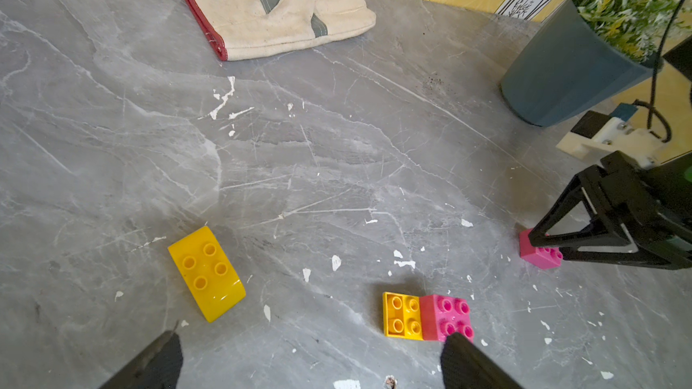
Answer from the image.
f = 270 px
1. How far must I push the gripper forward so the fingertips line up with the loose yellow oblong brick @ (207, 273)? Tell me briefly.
About 8.9cm along the axis.
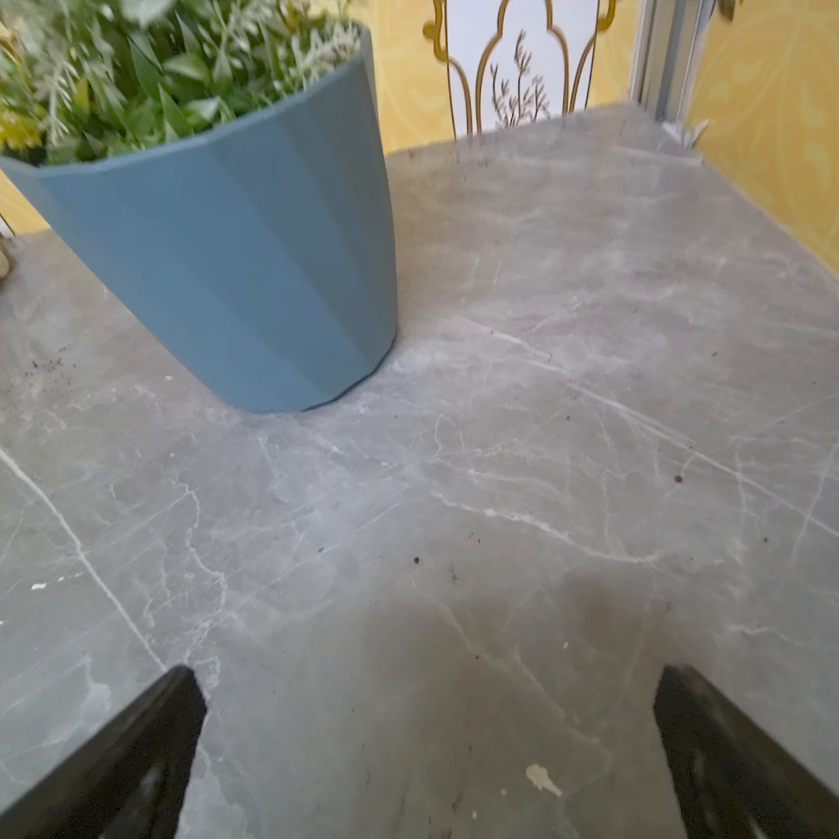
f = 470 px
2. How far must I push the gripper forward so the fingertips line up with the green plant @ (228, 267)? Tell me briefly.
About 10.6cm along the axis.
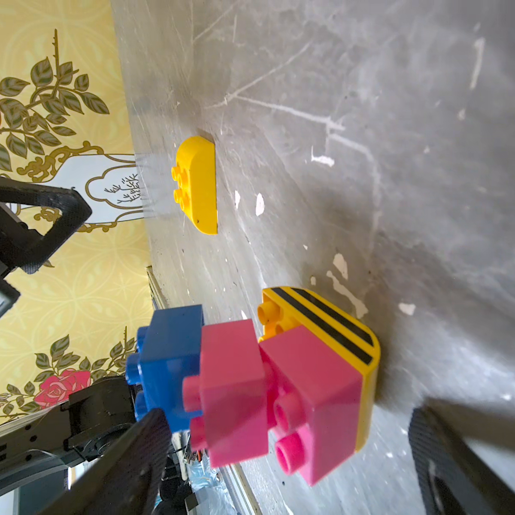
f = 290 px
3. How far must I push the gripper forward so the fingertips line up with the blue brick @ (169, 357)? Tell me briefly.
About 1.0cm along the axis.
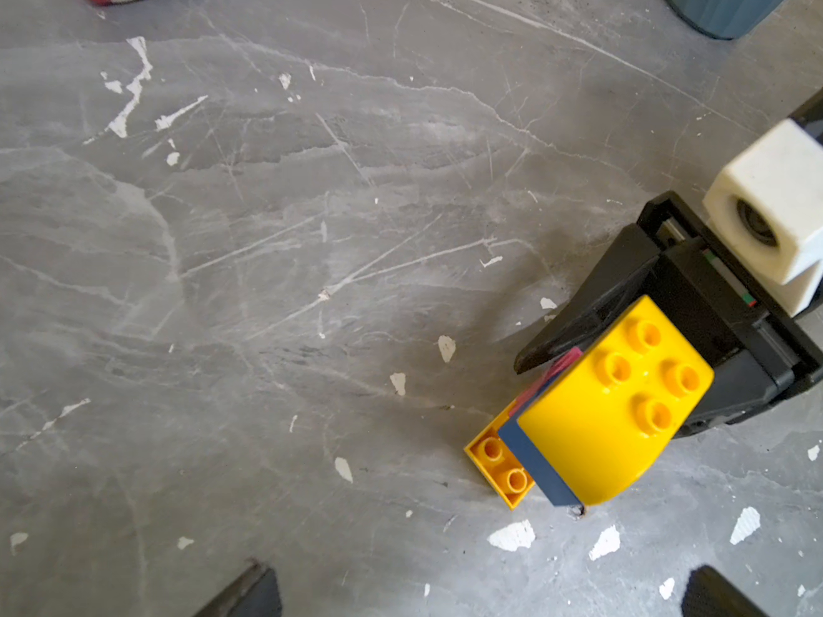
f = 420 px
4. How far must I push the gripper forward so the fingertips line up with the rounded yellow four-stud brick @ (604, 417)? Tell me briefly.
About 4.0cm along the axis.
